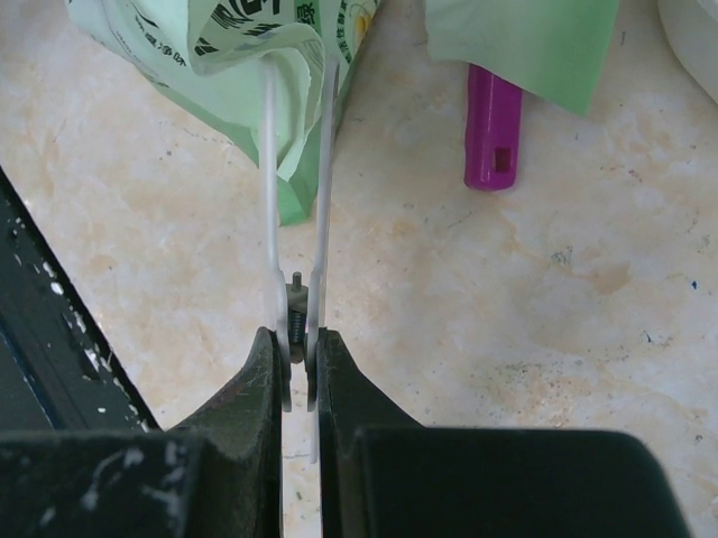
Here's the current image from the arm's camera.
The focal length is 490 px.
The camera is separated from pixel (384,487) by 0.032 m.
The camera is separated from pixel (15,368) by 0.337 m.
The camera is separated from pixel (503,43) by 0.239 m.
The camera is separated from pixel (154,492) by 0.030 m.
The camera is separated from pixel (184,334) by 0.316 m.
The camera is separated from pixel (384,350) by 0.287 m.
